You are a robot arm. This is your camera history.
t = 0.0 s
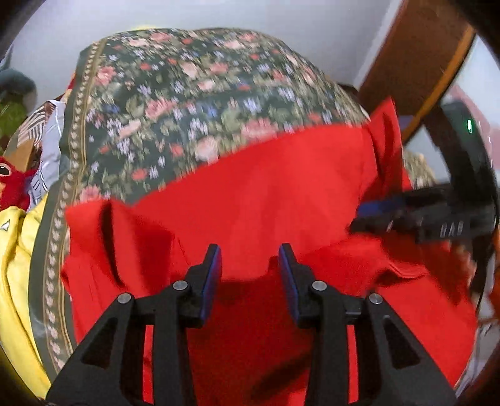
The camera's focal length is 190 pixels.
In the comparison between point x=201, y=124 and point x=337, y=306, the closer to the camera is point x=337, y=306.
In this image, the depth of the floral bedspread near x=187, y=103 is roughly 26.2 cm.
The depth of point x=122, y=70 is 25.5 cm.
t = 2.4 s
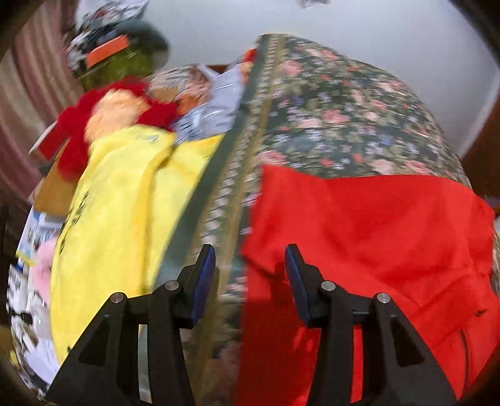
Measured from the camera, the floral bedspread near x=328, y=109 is 38.0 cm away.
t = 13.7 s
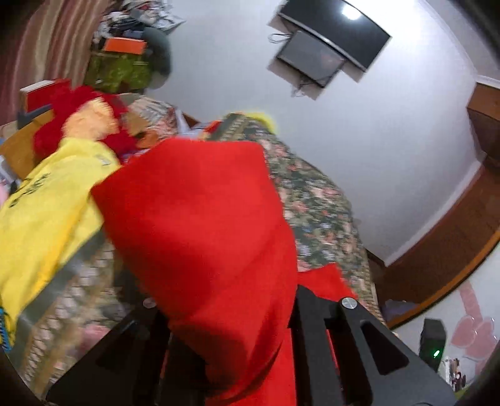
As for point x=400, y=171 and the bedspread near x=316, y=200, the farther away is point x=400, y=171.
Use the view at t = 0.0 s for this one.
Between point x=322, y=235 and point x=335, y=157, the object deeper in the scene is point x=335, y=157.
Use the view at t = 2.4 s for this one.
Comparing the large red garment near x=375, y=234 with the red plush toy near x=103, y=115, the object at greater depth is the red plush toy.
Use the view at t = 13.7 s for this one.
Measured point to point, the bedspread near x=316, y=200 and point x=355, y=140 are 99.8 cm apart.
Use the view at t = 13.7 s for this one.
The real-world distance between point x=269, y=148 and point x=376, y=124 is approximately 115.7 cm.
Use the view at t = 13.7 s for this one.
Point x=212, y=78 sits 121.9 cm from the camera.
